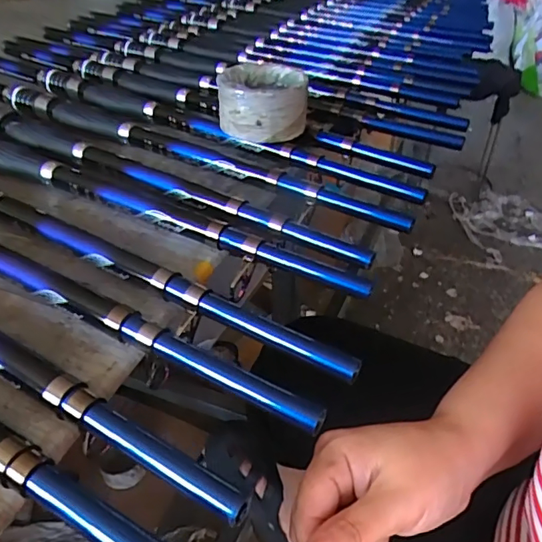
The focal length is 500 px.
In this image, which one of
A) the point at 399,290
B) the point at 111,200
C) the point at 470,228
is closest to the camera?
the point at 111,200

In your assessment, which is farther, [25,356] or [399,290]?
[399,290]

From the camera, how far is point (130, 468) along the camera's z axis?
0.865 metres

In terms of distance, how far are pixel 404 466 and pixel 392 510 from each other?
0.021 m

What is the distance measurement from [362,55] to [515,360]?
52.9 cm

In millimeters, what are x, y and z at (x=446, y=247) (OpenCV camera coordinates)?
(599, -78, 1694)

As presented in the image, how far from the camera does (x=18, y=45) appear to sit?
691mm

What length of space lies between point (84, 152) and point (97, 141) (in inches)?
2.45

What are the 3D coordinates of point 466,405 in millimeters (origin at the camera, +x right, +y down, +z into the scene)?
(114, 78, 290)

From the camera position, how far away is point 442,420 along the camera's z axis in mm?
278

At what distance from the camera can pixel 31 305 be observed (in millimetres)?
311

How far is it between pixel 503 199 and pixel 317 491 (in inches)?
77.95

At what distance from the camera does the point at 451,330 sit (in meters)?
1.391

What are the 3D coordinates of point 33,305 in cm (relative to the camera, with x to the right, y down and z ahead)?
(-14.8, 2.1, 31.1)

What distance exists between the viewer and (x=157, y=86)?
58.4 centimetres

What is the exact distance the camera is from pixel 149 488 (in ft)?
2.909

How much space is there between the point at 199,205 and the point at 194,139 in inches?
5.75

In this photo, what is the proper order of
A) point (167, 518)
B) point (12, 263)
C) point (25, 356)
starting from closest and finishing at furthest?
1. point (25, 356)
2. point (12, 263)
3. point (167, 518)

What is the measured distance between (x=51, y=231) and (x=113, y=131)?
0.173 meters

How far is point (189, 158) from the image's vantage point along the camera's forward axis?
0.450 m

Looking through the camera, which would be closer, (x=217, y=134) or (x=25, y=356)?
(x=25, y=356)

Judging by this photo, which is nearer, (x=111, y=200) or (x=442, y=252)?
(x=111, y=200)

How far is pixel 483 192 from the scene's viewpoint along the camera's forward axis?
1973 millimetres
